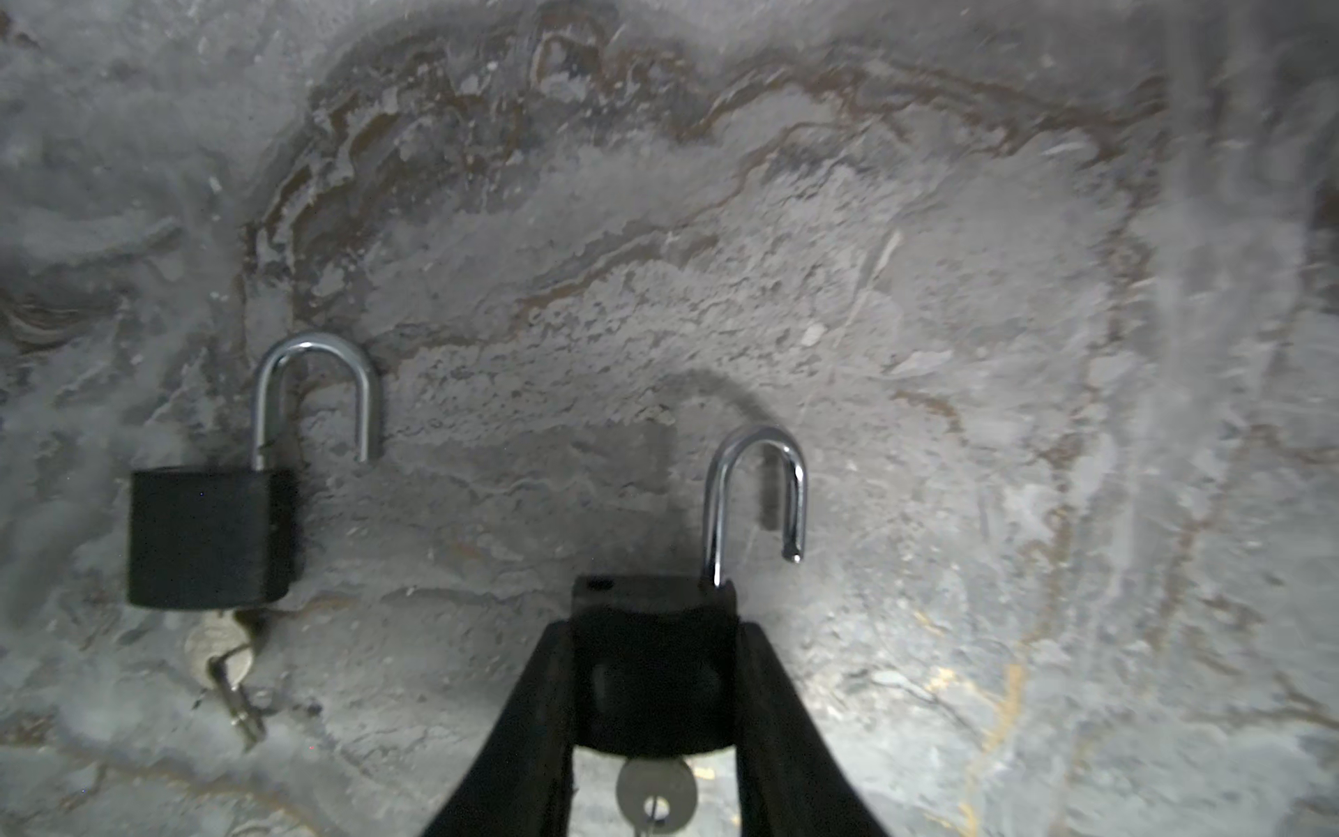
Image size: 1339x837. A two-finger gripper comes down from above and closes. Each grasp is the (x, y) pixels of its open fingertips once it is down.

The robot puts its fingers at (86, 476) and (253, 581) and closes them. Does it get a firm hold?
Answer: No

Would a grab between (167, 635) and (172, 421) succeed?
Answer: Yes

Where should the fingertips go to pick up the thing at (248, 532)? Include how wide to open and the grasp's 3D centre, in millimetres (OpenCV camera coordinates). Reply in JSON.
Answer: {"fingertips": [[117, 520], [336, 524]], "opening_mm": 53, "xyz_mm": [-102, 29, 111]}

